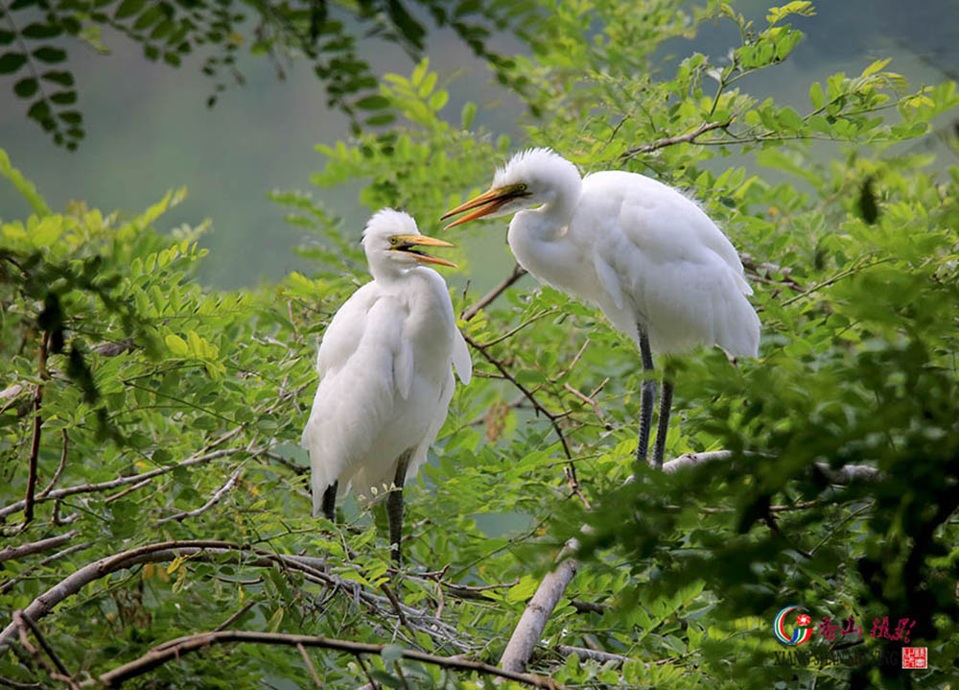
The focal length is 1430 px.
**is the egret with open beak seen at (x=384, y=372) over 50 centimeters wide
Reply YES or NO.**
NO

**Need depth of the egret with open beak seen at (x=384, y=372) from the camera. (Unit: cm) Just the number.**
254

